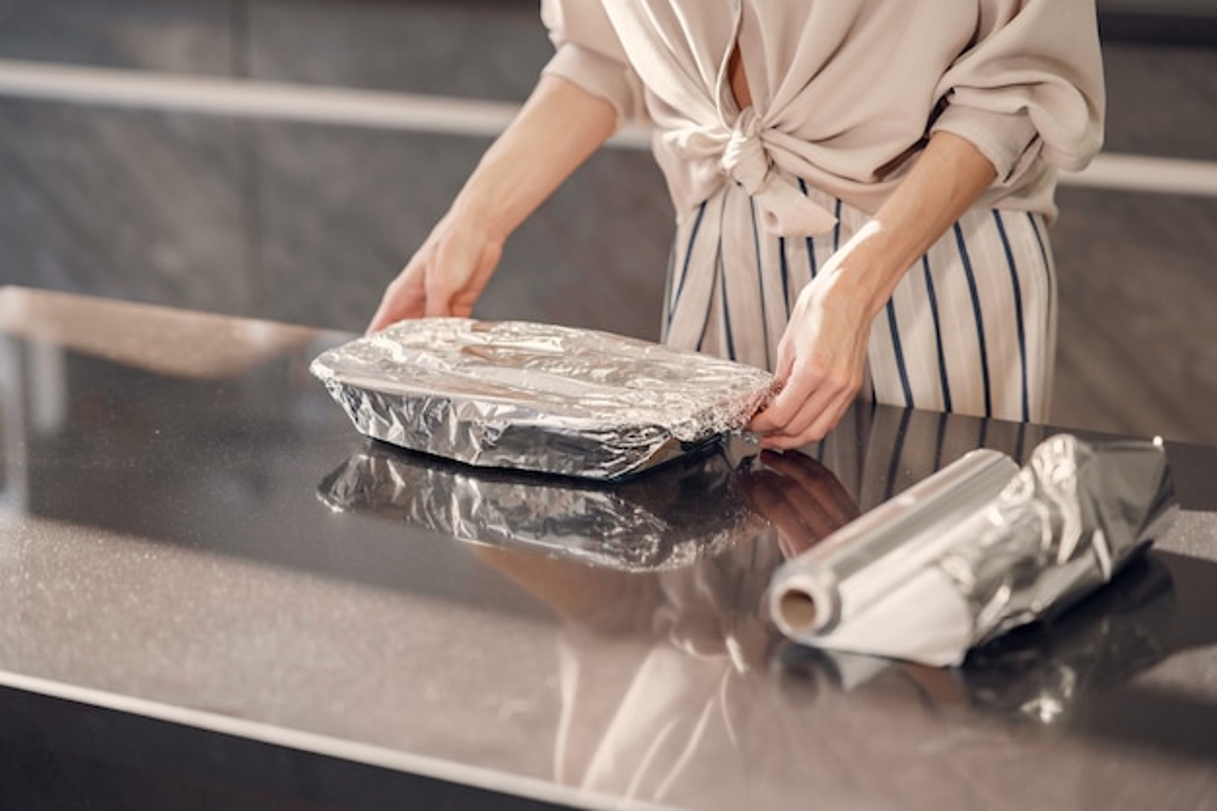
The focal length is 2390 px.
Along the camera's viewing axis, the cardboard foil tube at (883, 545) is 167.5 centimetres out.
